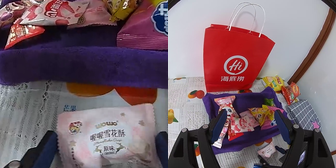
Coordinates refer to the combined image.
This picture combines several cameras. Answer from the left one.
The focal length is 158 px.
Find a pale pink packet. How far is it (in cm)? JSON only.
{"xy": [106, 140], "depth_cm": 10.0}
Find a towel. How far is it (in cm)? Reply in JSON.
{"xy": [104, 69], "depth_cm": 12.4}
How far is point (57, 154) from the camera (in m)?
0.11
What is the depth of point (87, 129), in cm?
10.8
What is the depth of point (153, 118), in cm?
12.1
